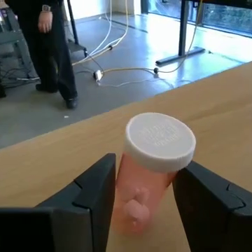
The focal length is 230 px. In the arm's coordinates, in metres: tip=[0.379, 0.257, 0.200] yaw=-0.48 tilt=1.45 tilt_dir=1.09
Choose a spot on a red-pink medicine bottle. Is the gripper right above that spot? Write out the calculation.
Red-pink medicine bottle: pixel (150, 164)
Going straight down, the gripper lands at: (143, 167)
Gap right in the picture ≈ 0.002 m
Gap up in the picture ≈ -0.018 m
Picture right, in the arm's axes = (cos(yaw), sin(yaw)) = (cos(-0.48), sin(-0.48)) = (0.887, -0.462)
Picture up, in the arm's axes = (-sin(yaw), cos(yaw)) = (0.462, 0.887)
Move = gap right * picture right + gap up * picture up = 0.002 * (0.887, -0.462) + (-0.018) * (0.462, 0.887) = (-0.007, -0.017) m
Target = tip + move = (0.379, 0.257) + (-0.007, -0.017) = (0.372, 0.240) m
Length of the move = sqrt((-0.007)^2 + (-0.017)^2) = 0.018 m
Lined up (within 0.02 m)? 0.018 < 0.02, so yes
